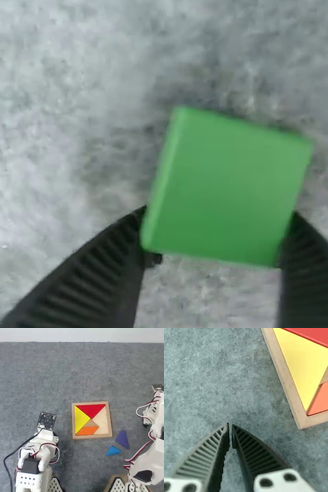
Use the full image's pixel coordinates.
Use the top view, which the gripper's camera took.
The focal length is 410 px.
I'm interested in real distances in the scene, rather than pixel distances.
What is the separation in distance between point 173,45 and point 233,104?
0.066ft

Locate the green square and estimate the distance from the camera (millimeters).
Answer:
(225, 187), 97 millimeters

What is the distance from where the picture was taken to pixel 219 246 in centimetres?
10.4

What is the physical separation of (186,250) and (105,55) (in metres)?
0.051

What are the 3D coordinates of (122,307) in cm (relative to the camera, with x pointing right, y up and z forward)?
(-0.9, -3.1, 9.2)

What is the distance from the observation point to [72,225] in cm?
12.4

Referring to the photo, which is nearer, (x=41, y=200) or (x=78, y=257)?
(x=78, y=257)

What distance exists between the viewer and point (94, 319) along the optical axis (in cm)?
8.6

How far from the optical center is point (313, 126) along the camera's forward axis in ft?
0.320

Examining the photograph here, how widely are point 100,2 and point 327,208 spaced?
78mm

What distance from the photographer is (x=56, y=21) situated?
0.092 meters

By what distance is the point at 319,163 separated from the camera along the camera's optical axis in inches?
4.05

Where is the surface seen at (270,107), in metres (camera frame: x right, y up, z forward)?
(0.025, 0.014, 0.096)

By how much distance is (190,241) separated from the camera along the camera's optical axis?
4.05 inches

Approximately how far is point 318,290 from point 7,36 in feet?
0.295

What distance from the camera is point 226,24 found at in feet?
0.286
